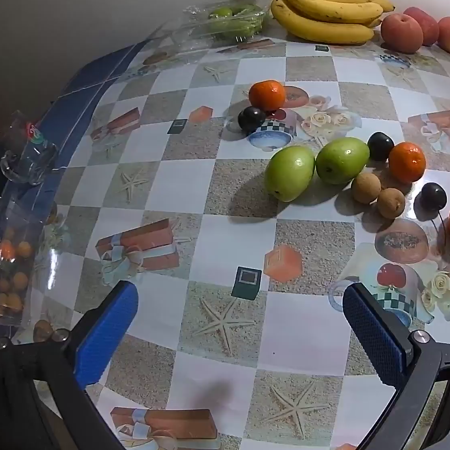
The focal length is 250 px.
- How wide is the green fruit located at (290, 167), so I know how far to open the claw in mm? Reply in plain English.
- Around 35 mm across.
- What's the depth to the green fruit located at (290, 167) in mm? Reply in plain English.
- 186 mm, roughly.
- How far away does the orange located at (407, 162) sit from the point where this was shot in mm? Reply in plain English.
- Depth: 171 mm.
